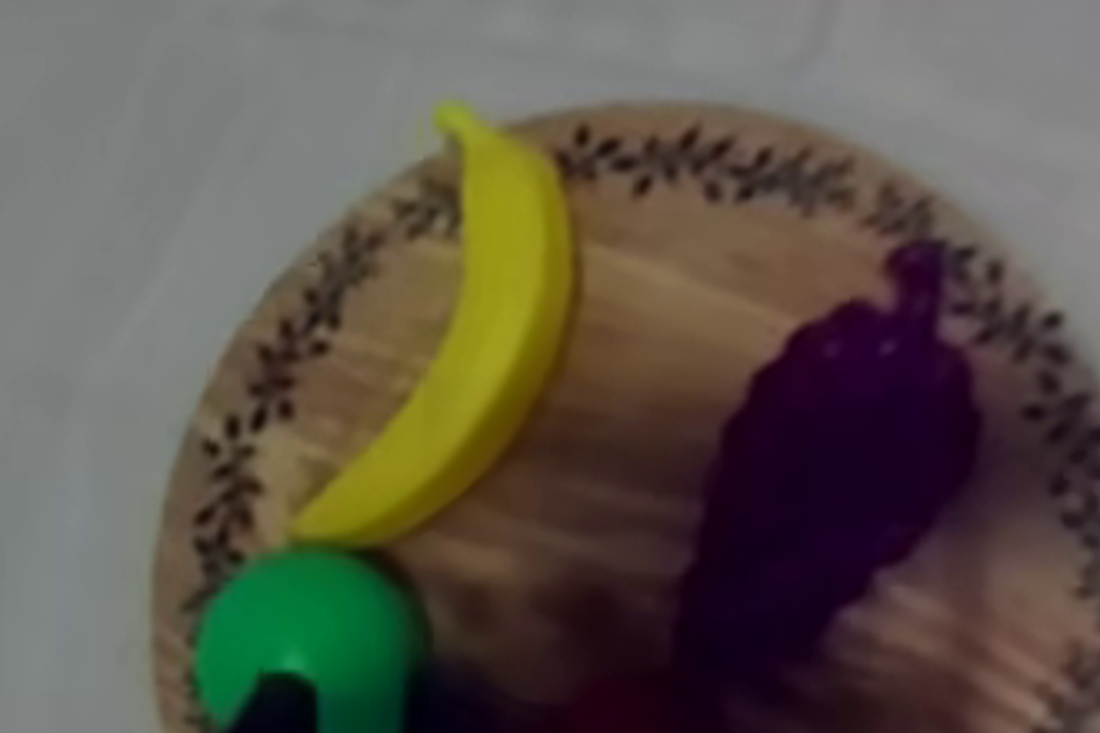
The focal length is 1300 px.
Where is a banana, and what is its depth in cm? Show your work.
Position in the image: (451, 428)
Edge pixels: (390, 537), (527, 144)
Span in the image = √((527 - 390)² + (537 - 144)²) = 416 px
Actual span ≈ 12.6 cm
Distance = focal length · actual span / span in the image = 1300 · 12.6 / 416 = 39.4 cm
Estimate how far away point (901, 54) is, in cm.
38.2
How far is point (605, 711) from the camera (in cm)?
34.0
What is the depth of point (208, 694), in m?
0.370
